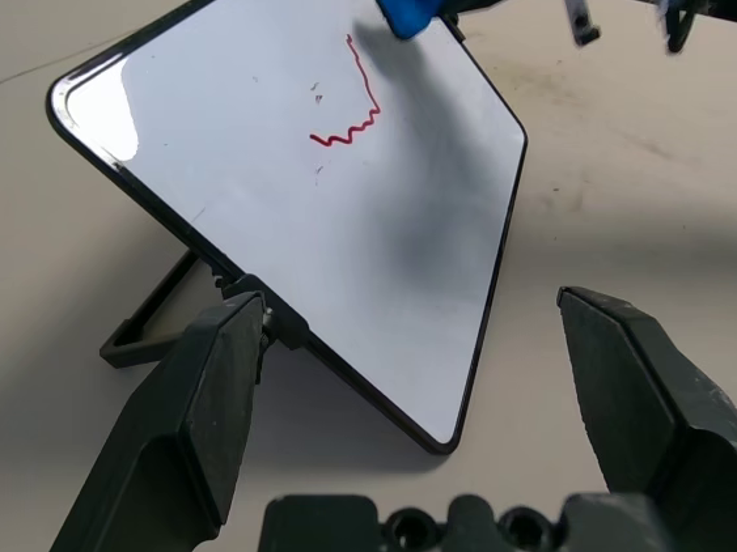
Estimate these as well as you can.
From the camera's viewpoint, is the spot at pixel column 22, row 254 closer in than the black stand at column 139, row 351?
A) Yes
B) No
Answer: B
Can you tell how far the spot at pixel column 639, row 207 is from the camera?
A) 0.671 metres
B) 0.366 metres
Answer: B
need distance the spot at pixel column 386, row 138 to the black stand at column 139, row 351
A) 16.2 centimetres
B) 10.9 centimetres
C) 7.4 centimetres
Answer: A
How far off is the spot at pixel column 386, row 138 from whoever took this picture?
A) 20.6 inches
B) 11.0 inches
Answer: B
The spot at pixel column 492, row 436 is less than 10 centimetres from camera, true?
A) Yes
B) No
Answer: B
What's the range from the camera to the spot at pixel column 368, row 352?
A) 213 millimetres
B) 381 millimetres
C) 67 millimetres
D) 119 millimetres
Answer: A
